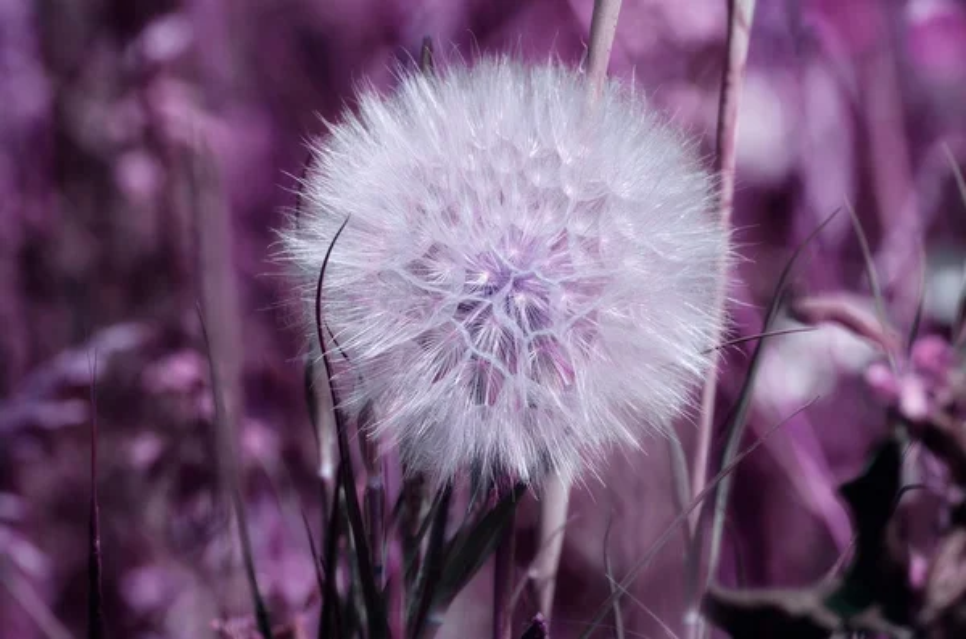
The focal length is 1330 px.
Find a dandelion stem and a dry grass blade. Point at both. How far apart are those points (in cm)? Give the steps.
Dandelion stem: pixel (549, 543), depth: about 22.4 cm
Dry grass blade: pixel (348, 475), depth: about 19.3 cm
Offset in the image plane: about 3.4 cm
Depth offset = 22.4 - 19.3 = 3.1 cm
Distance = sqrt(offset in the image plane^2 + depth offset^2) = sqrt(3.4^2 + 3.1^2) = 4.6 cm
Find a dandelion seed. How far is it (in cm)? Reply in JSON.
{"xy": [512, 267], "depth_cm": 20.2}
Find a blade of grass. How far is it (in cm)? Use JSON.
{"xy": [746, 404], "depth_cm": 20.9}
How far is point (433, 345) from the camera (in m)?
0.203
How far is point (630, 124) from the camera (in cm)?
20.8
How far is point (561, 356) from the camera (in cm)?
20.2
